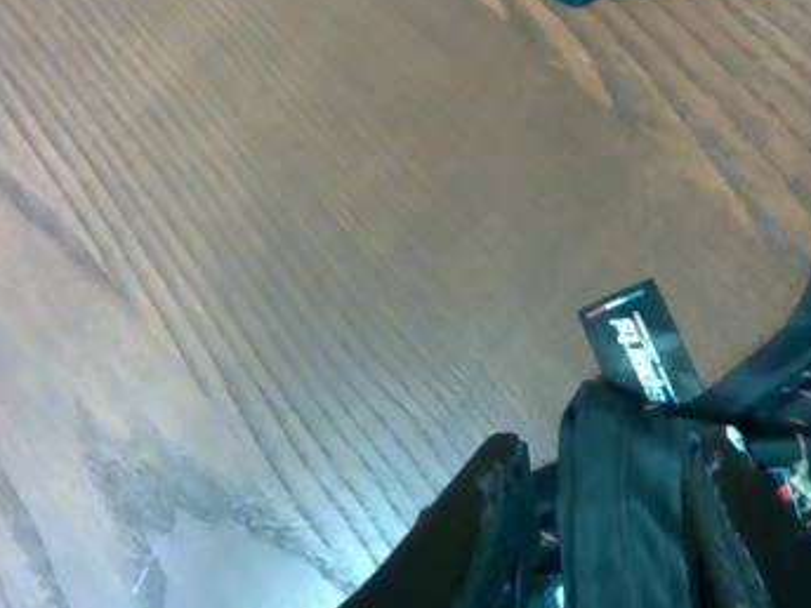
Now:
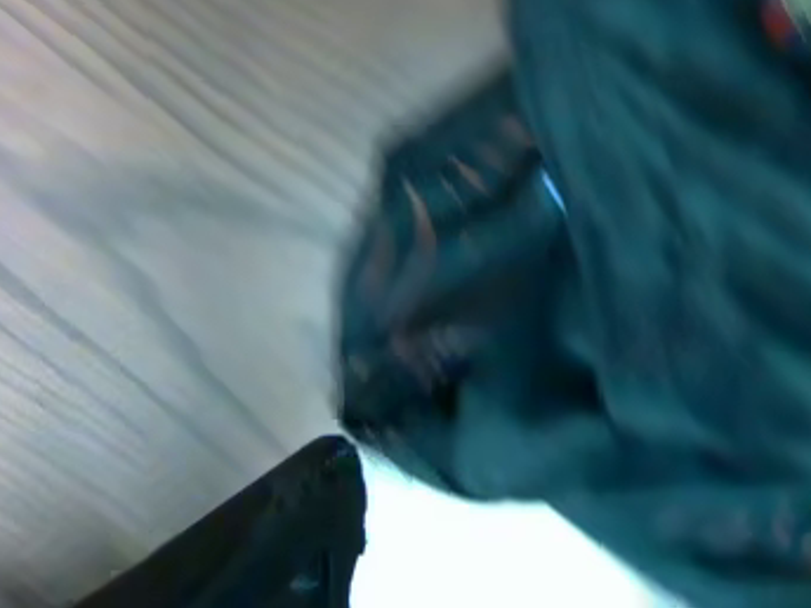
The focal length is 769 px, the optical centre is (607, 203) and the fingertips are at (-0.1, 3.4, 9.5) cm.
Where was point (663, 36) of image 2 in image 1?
[681, 499]
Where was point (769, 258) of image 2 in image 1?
out of view
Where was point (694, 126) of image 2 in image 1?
[694, 580]
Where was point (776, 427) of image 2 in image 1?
out of view
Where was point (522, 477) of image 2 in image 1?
out of view
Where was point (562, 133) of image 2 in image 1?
[584, 553]
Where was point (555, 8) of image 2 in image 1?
[606, 452]
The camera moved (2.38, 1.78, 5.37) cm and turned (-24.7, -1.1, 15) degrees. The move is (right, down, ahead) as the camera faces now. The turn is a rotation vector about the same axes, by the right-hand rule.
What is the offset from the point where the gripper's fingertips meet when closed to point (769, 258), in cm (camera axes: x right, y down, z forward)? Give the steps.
In image 1: out of view, so can't triangulate
Depth ≈ 20.4 cm
Right of the camera = (x - centre x) × depth / focal length = (769 - 607) × 20.4 / 769 = 4.3 cm
Down from the camera = (y - centre y) × depth / focal length = (258 - 203) × 20.4 / 769 = 1.5 cm
Offset = (right, down, depth) - fingertips = (4.3, 1.5, 20.4) - (-0.1, 3.4, 9.5) = (4.4, -1.9, 10.9) cm
Between the fingers? no
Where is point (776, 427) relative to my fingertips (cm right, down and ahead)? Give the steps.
In image 1: out of view, so can't triangulate
Depth ≈ 20.6 cm
Right of the camera = (x - centre x) × depth / focal length = (776 - 607) × 20.6 / 769 = 4.5 cm
Down from the camera = (y - centre y) × depth / focal length = (427 - 203) × 20.6 / 769 = 6.0 cm
Offset = (right, down, depth) - fingertips = (4.5, 6.0, 20.6) - (-0.1, 3.4, 9.5) = (4.6, 2.6, 11.1) cm
Between the fingers? no
